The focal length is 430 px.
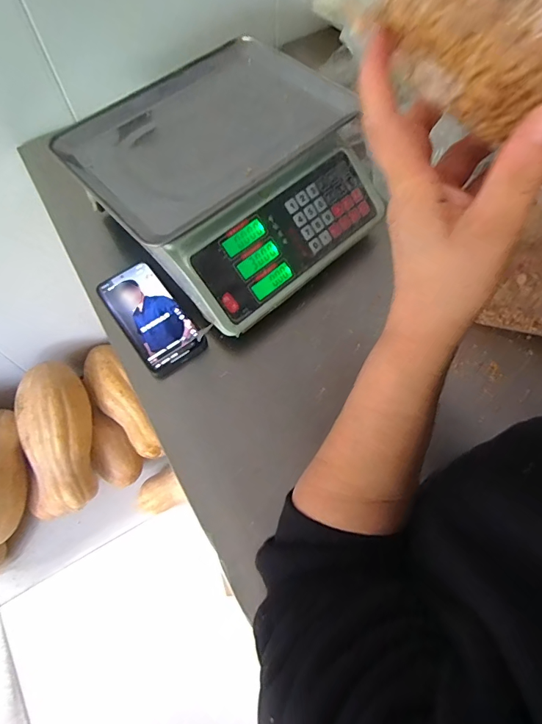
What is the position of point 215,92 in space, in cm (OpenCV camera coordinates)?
(-7.2, -35.2, 56.5)

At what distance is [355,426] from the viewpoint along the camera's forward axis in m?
0.236

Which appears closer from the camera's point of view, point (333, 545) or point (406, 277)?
point (406, 277)

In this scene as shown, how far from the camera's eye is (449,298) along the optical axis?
0.657ft

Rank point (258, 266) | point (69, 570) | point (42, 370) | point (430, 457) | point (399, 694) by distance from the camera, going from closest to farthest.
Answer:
point (399, 694), point (430, 457), point (258, 266), point (42, 370), point (69, 570)

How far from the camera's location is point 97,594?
128.2cm

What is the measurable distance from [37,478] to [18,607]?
14.53 inches

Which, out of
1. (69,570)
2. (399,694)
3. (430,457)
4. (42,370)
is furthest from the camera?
(69,570)

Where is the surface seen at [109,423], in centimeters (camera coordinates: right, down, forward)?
(-43.4, 16.3, 115.6)

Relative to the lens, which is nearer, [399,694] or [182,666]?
[399,694]

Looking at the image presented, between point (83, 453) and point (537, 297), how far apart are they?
101.4cm

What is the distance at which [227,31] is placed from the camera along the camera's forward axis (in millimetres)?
772

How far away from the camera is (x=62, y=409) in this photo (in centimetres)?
102.5

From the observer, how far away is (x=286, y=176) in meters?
0.512

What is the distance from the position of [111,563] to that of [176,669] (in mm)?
361

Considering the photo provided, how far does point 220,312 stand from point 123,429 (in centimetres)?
78.6

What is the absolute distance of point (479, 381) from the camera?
51.7 centimetres

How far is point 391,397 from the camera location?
22.5cm

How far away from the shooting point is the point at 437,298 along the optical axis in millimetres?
202

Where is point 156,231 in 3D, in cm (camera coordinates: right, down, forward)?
(-12.4, -14.2, 46.9)

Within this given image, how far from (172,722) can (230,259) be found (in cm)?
134.4

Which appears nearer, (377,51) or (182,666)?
(377,51)

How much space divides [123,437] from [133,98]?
838mm
